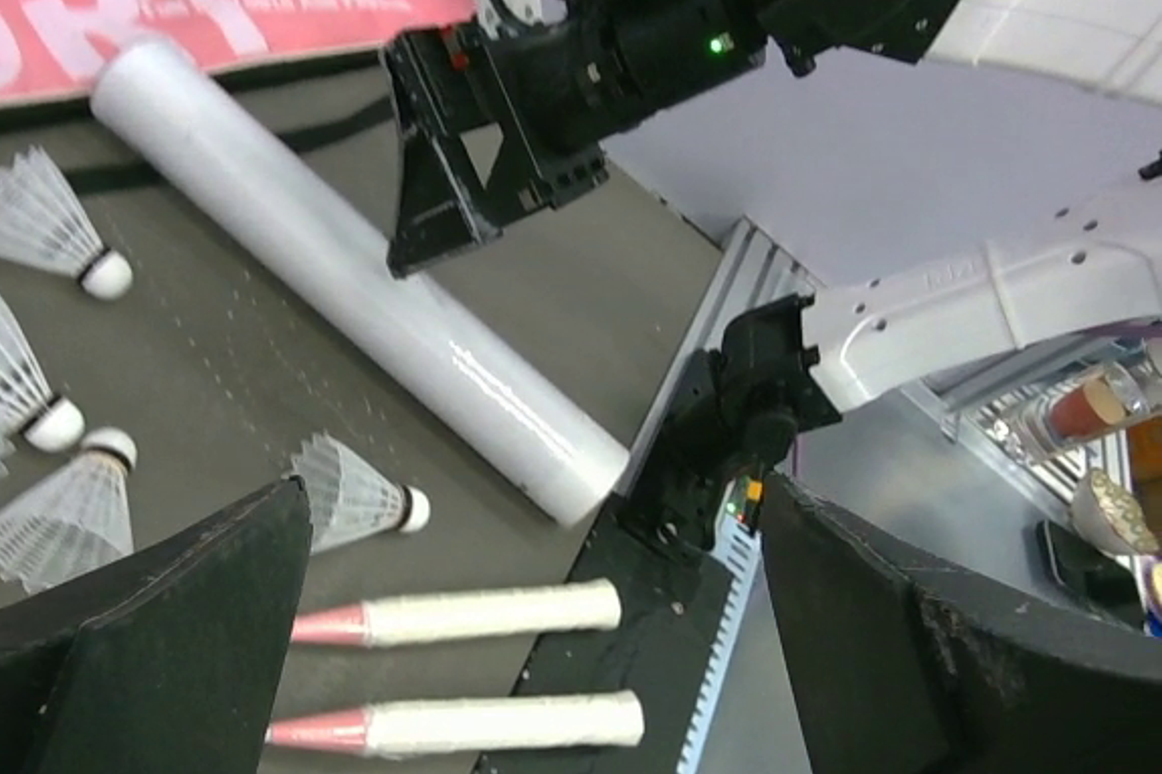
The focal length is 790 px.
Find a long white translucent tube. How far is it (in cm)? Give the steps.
Position in the image: (154, 100)
Endpoints: (113, 61), (605, 493)
Span in pixels = √((605 - 113)² + (493 - 61)²) = 655 px
Actual span ≈ 38.8 cm
Distance = focal length · actual span / span in pixels = 790 · 38.8 / 655 = 46.8 cm
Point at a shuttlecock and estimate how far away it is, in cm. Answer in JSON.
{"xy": [67, 526], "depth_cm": 34.3}
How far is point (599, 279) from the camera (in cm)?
66.6
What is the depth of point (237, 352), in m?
0.476
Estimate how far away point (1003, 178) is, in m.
0.700
